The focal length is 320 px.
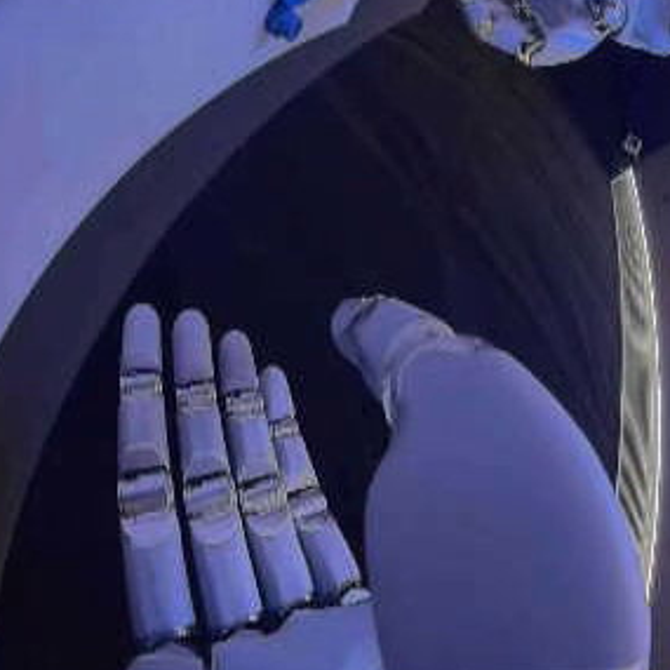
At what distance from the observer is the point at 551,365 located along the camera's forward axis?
3.390ft

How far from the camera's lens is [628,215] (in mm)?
1784

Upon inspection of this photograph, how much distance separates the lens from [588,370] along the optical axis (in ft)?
3.924

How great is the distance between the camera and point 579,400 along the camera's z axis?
110.5 cm

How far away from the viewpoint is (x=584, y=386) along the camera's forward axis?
114.5 centimetres

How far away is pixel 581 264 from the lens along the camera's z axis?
1355mm

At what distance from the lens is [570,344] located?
1.137 meters

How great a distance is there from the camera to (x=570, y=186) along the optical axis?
1494 mm
